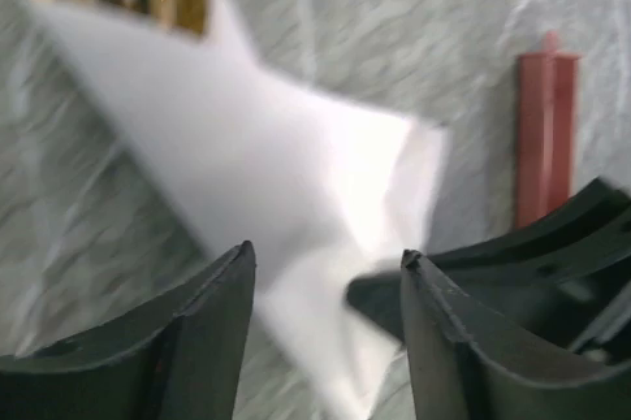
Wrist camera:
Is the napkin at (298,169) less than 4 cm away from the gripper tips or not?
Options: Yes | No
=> No
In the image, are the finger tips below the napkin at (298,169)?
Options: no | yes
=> yes
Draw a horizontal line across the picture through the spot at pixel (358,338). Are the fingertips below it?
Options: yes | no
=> no
